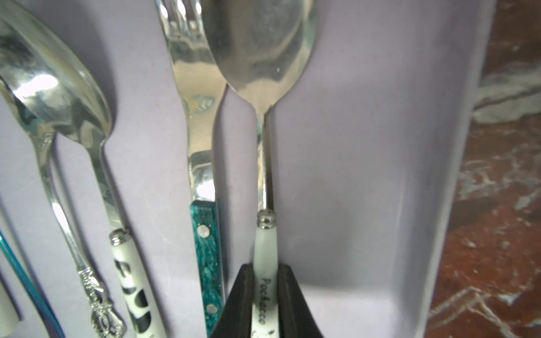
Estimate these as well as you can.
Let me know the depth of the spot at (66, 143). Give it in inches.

3.7 inches

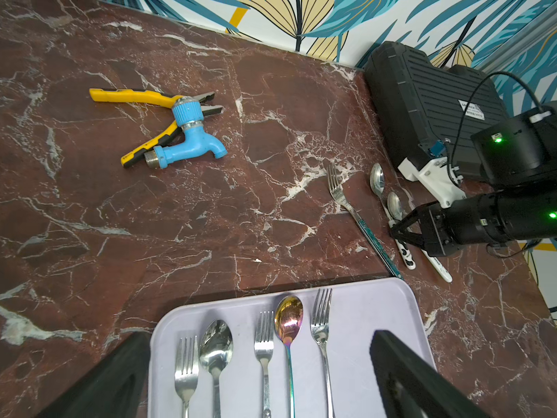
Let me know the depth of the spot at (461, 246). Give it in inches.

13.5 inches

